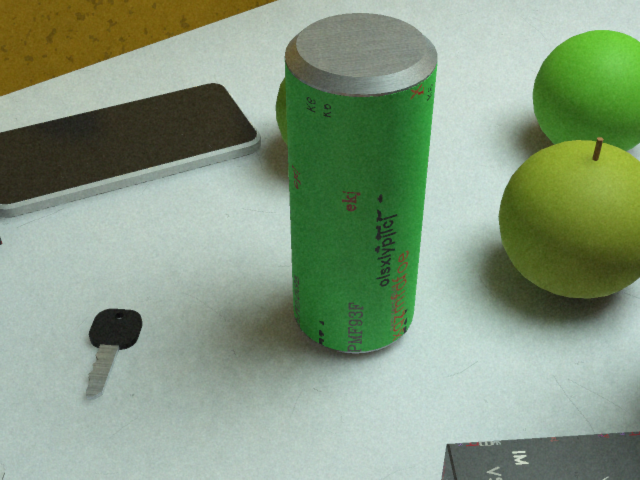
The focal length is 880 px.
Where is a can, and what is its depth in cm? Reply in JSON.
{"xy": [357, 175], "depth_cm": 30.9}
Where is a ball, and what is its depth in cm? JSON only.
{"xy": [591, 90], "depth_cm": 43.5}
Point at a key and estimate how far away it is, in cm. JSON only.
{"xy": [110, 343], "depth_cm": 37.6}
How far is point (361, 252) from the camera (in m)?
0.333
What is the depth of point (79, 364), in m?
0.372
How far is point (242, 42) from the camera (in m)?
0.579
